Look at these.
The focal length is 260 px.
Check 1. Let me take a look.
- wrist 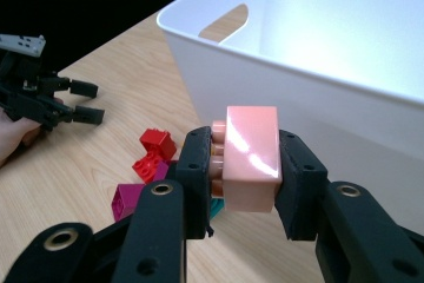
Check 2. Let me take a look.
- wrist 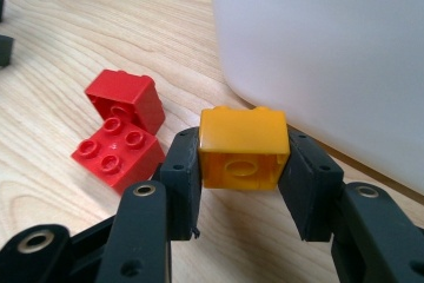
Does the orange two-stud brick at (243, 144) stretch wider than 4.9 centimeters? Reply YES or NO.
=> NO
